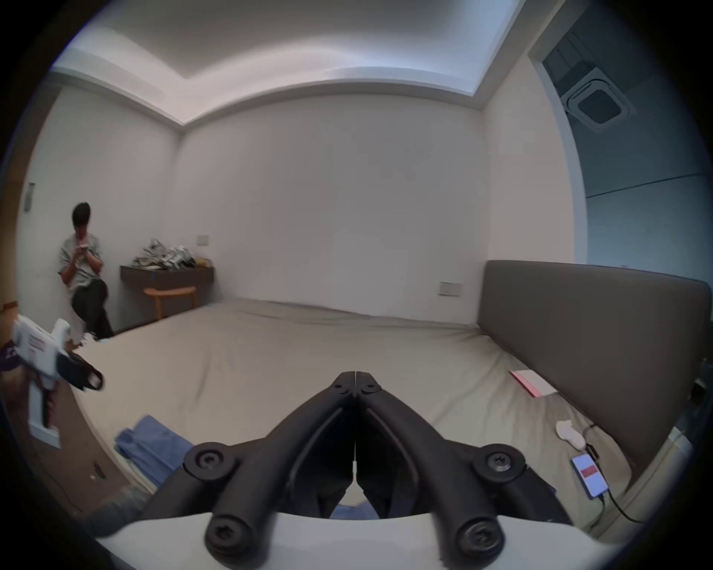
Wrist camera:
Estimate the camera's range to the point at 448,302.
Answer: 1.45 meters
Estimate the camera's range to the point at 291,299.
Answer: 1.58 meters
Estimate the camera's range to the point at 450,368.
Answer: 0.79 meters
